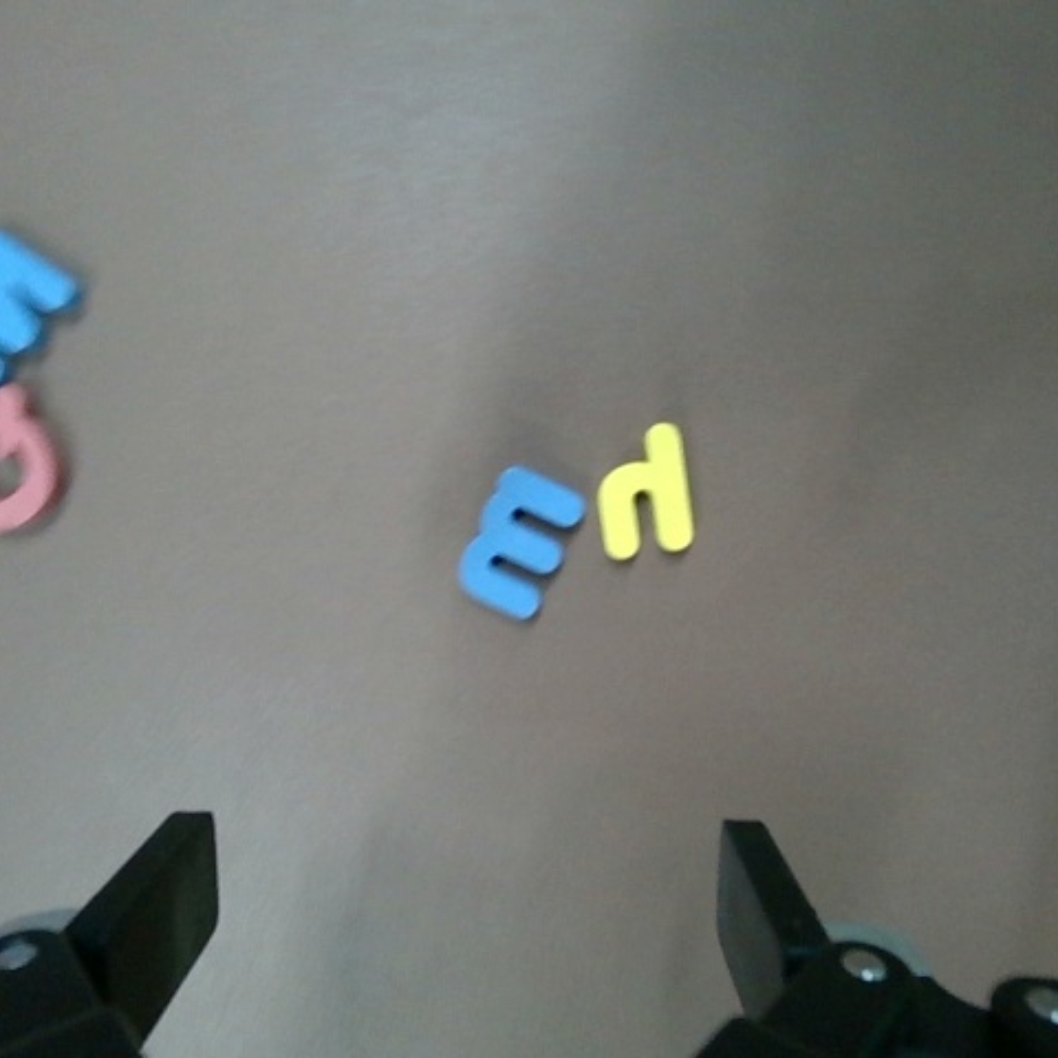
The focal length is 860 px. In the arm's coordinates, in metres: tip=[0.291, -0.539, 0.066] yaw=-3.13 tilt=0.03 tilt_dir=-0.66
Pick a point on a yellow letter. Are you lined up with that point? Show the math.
Yellow letter: pixel (660, 479)
Where the gripper would land: (493, 743)
Error right in the image ~ 0.046 m
Error up in the image ~ 0.072 m
Image right, in the arm's axes = (cos(yaw), sin(yaw)) = (cos(-3.13), sin(-3.13)) = (-1.000, -0.012)
Image up, in the arm's axes = (-sin(yaw), cos(yaw)) = (0.012, -1.000)
Move = error right * image right + error up * image up = 0.046 * (-1.000, -0.012) + 0.072 * (0.012, -1.000) = (-0.045, -0.073) m
Goal = tip + move = (0.291, -0.539) + (-0.045, -0.073) = (0.246, -0.612) m
Length of the move = sqrt((-0.045)**2 + (-0.073)**2) = 0.086 m
Lined up (within 0.02 m)? 0.086 >= 0.02, so no
